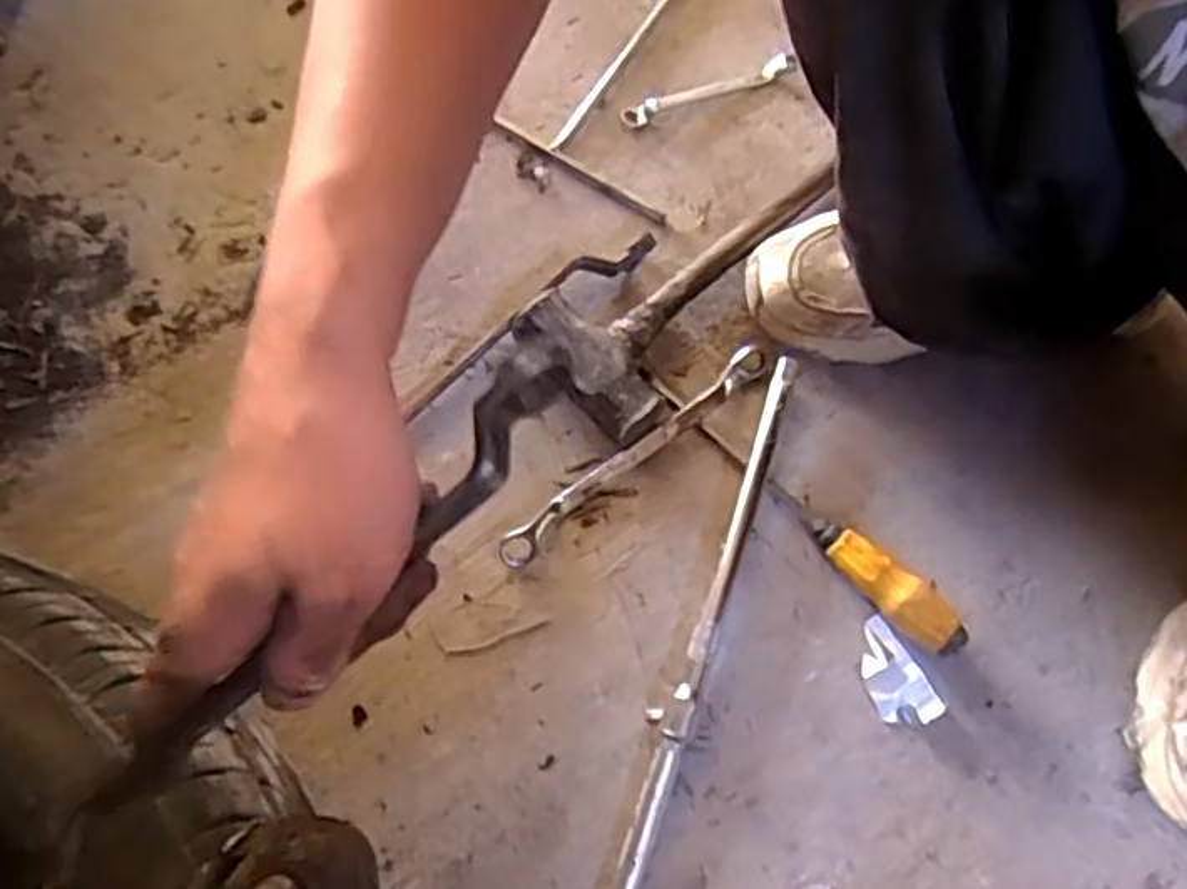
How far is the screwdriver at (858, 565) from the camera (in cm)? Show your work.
Edge pixels: (772, 480), (961, 647)
Physical size across the line of sight: about 15.4 cm
Apparent size = sqrt((961 - 772)^2 + (647 - 480)^2) = 252 px
Focal length: about 980 px
Depth = focal length * physical size / apparent size = 980 * 15.4 / 252 = 59.9 cm
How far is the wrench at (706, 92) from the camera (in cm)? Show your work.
Edge pixels: (621, 121), (796, 61)
Physical size across the line of sight: about 13.5 cm
Apparent size = sqrt((796 - 621)^2 + (121 - 61)^2) = 185 px
Depth = focal length * physical size / apparent size = 980 * 13.5 / 185 = 71.5 cm
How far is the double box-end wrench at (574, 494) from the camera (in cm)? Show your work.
Edge pixels: (503, 561), (765, 349)
Physical size across the line of sight: about 21.8 cm
Apparent size = sqrt((765 - 503)^2 + (561 - 349)^2) = 337 px
Depth = focal length * physical size / apparent size = 980 * 21.8 / 337 = 63.4 cm
